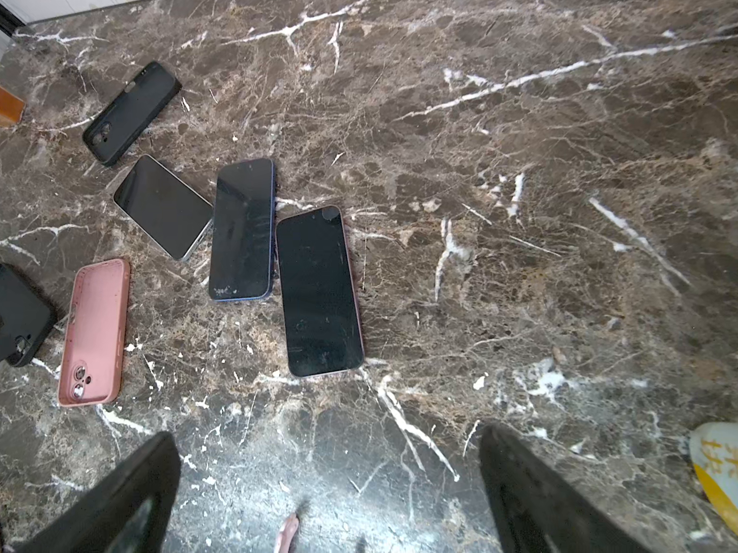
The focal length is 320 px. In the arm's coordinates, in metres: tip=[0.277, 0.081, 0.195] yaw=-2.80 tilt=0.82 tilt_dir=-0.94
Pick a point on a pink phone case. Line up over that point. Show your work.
Pink phone case: at (93, 349)
Where the gripper would land: (392, 399)
Gap right in the image ≈ -0.332 m
Gap up in the image ≈ 0.044 m
Image right, in the arm's axes = (cos(yaw), sin(yaw)) = (cos(-2.80), sin(-2.80)) = (-0.942, -0.335)
Image up, in the arm's axes = (-sin(yaw), cos(yaw)) = (0.335, -0.942)
Move = gap right * image right + gap up * image up = -0.332 * (-0.942, -0.335) + 0.044 * (0.335, -0.942) = (0.327, 0.070) m
Target = tip + move = (0.277, 0.081) + (0.327, 0.070) = (0.604, 0.151) m
Distance to move = sqrt(0.327^2 + 0.070^2) = 0.334 m
Lined up already (within 0.02 m)? 0.334 >= 0.02, so no
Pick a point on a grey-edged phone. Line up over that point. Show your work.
Grey-edged phone: at (164, 205)
Where the gripper would land: (392, 399)
Gap right in the image ≈ -0.252 m
Gap up in the image ≈ 0.195 m
Image right, in the arm's axes = (cos(yaw), sin(yaw)) = (cos(-2.80), sin(-2.80)) = (-0.942, -0.335)
Image up, in the arm's axes = (-sin(yaw), cos(yaw)) = (0.335, -0.942)
Move = gap right * image right + gap up * image up = -0.252 * (-0.942, -0.335) + 0.195 * (0.335, -0.942) = (0.303, -0.099) m
Target = tip + move = (0.277, 0.081) + (0.303, -0.099) = (0.580, -0.018) m
Distance to move = sqrt(0.303^2 + (-0.099)^2) = 0.319 m
Lined up already (within 0.02 m)? 0.319 >= 0.02, so no
